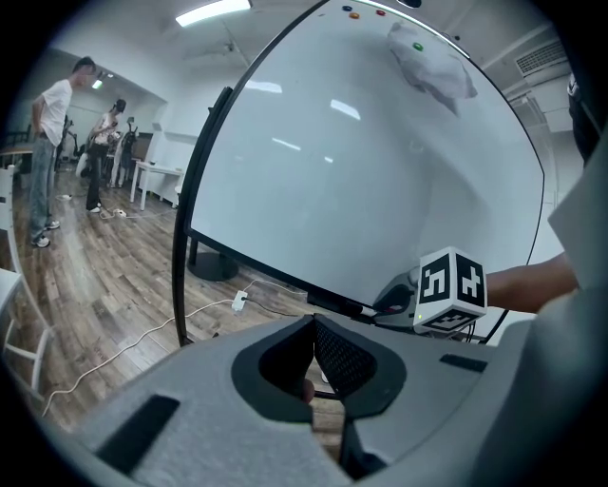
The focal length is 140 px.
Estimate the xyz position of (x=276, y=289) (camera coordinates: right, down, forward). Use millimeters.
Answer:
(-335, 495, 1445)

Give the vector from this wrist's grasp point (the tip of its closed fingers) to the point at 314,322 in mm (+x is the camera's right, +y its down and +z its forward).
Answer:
(-4, 6, -13)

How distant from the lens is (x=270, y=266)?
10.76 inches

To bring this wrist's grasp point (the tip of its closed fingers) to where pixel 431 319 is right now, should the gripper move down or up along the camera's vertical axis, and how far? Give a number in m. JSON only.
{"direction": "down", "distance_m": 0.031}

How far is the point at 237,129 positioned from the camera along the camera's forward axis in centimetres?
21.3

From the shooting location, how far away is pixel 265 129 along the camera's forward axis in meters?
0.213

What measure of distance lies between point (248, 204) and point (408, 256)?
1.066 ft

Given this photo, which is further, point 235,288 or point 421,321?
point 235,288

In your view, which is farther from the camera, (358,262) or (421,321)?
(358,262)

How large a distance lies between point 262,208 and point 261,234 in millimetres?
47

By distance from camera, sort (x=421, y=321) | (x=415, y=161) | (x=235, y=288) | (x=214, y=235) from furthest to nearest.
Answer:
1. (x=235, y=288)
2. (x=214, y=235)
3. (x=415, y=161)
4. (x=421, y=321)

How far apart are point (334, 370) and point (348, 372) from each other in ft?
0.046

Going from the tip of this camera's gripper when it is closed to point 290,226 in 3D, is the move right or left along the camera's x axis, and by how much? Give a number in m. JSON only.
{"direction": "left", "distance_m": 0.041}

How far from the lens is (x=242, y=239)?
26.3 cm

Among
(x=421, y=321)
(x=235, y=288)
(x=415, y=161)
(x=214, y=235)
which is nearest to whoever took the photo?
(x=421, y=321)

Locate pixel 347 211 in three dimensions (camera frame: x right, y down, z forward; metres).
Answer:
(0.066, -0.054, 0.241)

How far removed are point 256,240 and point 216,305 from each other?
44.06 inches

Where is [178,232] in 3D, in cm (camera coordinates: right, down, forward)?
(-29.2, -2.2, 25.5)

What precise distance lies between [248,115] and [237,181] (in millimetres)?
131

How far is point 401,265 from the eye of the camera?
0.845 ft

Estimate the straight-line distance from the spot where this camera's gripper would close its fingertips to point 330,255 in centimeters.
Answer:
15.7

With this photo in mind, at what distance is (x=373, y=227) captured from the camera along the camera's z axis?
24.5 cm

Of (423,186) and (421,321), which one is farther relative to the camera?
(423,186)

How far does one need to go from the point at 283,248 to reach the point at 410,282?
0.710 ft

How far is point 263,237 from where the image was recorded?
26.0 cm

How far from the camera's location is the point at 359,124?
0.665ft

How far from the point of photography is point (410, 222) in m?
0.237
